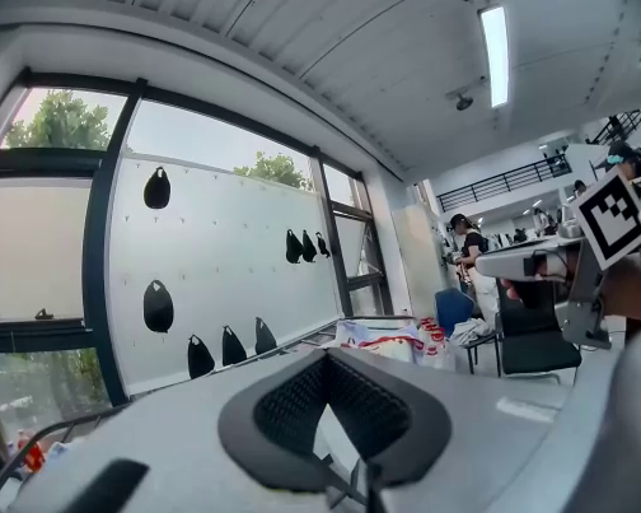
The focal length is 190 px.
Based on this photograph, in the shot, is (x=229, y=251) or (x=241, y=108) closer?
(x=229, y=251)

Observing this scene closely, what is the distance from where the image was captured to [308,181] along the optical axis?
5.963 ft

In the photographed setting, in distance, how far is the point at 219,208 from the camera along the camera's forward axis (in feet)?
3.662

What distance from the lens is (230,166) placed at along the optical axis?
123.2 centimetres

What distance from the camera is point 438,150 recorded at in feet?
8.634

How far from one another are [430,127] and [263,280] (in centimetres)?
278.0

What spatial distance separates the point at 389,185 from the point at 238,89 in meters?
2.205

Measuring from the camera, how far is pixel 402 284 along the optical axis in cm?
219.2

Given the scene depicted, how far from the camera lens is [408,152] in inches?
104.10

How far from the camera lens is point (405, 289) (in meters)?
2.167

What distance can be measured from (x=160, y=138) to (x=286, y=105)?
0.965 meters

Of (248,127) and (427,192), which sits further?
(427,192)

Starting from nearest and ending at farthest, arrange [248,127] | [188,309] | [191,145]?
[188,309] → [191,145] → [248,127]

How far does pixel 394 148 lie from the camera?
8.331 feet

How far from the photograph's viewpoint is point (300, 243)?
1549 mm

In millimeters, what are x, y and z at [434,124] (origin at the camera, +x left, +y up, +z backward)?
(-1500, 1739, -2016)

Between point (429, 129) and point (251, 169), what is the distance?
2.395 m

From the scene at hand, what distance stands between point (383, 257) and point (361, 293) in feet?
1.793

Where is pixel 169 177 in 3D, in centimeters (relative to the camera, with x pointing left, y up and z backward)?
(88.0, 46.1, -90.6)

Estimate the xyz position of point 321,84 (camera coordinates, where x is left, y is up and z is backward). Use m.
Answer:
(-0.008, 1.570, -1.406)

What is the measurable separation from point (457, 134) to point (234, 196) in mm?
3111

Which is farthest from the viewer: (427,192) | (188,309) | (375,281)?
(427,192)

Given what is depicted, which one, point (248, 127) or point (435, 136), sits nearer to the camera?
point (248, 127)
